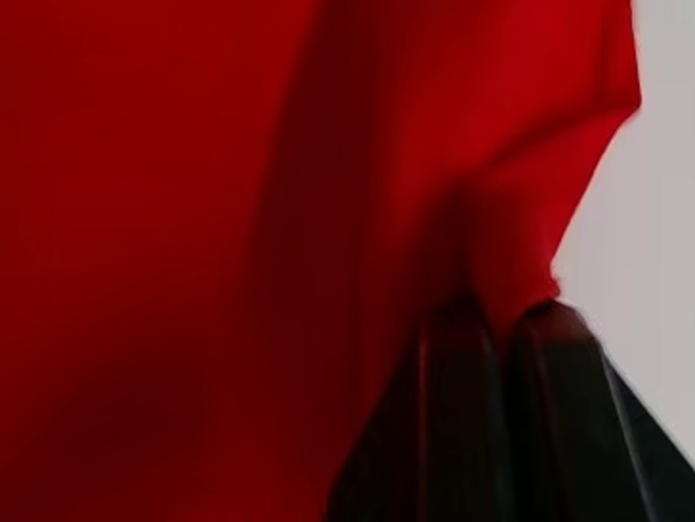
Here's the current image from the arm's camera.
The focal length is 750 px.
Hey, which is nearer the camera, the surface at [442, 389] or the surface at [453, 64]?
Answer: surface at [442, 389]
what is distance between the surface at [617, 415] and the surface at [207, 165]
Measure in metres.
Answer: 0.064
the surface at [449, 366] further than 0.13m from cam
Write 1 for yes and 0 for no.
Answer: 0
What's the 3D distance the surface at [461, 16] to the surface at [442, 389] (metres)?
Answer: 0.057
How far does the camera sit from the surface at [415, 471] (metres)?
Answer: 0.062
